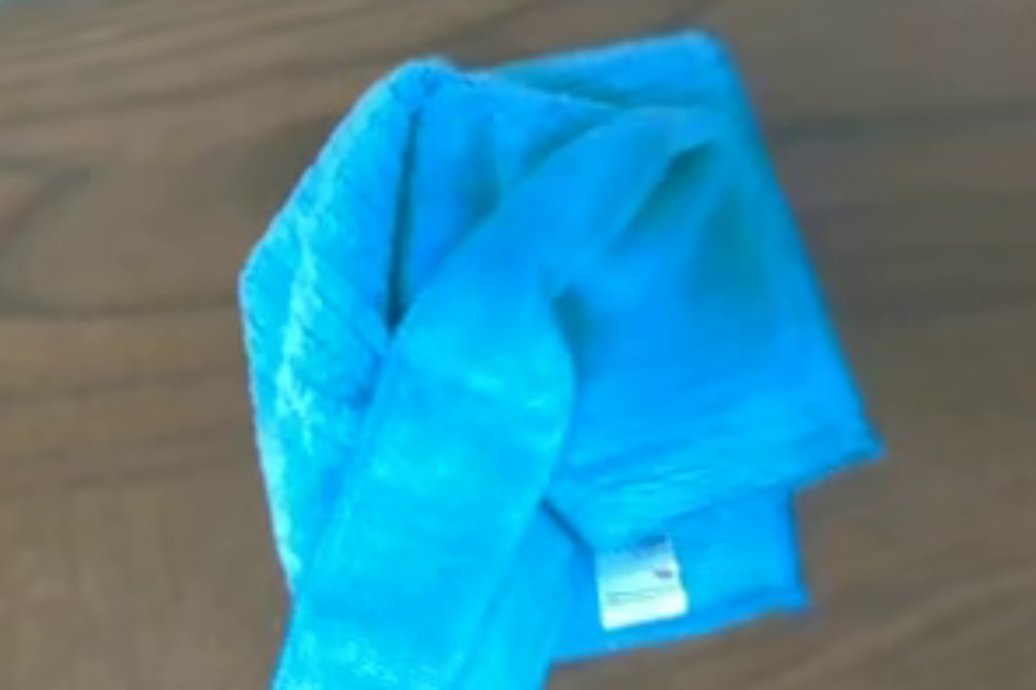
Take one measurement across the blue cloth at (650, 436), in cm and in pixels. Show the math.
Physical size ≈ 15.3 cm
Edge pixels: (259, 452), (871, 428)
Size in the image = √((871 − 259)² + (452 − 428)²) = 612 px
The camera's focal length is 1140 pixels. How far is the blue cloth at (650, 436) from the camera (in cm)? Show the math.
Depth = focal length × physical size ÷ size in the image = 1140 × 15.3 ÷ 612 = 28.5 cm
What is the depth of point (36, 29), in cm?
34.8
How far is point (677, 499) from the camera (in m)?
0.281
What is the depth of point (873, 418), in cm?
29.8
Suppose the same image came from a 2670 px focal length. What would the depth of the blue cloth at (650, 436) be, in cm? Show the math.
Depth = focal length × physical size ÷ size in the image = 2670 × 15.3 ÷ 612 = 66.8 cm
